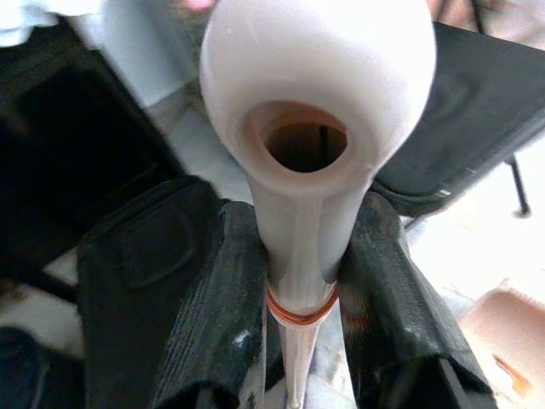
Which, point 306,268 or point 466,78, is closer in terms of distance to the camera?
point 306,268

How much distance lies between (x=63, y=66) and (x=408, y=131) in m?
0.647

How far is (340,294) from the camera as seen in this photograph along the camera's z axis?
0.086 metres

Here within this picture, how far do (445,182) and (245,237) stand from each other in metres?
0.447

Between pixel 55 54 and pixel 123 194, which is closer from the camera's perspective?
pixel 55 54

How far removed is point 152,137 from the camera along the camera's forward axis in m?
0.805

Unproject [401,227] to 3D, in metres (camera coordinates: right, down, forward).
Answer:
(0.030, 0.005, 0.083)

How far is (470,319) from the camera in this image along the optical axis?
68.3cm

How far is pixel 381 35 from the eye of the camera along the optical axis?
55 millimetres

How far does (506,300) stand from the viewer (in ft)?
2.133

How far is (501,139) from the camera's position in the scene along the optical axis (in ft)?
1.528

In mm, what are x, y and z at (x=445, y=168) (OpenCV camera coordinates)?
(231, -49, 467)

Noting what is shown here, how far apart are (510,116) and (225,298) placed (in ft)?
1.818

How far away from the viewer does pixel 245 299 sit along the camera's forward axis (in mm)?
62

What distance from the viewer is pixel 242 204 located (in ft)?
0.294

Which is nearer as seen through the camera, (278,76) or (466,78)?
(278,76)

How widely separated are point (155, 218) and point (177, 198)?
0.069m

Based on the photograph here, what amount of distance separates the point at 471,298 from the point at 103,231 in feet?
2.777

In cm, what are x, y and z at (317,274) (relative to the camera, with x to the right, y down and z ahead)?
(1.0, 1.7, 8.3)

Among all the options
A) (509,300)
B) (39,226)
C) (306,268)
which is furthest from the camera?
(39,226)

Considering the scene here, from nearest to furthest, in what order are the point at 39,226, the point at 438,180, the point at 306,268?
the point at 306,268
the point at 438,180
the point at 39,226

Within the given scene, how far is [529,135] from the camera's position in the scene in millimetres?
471

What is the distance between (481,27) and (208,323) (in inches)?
30.66
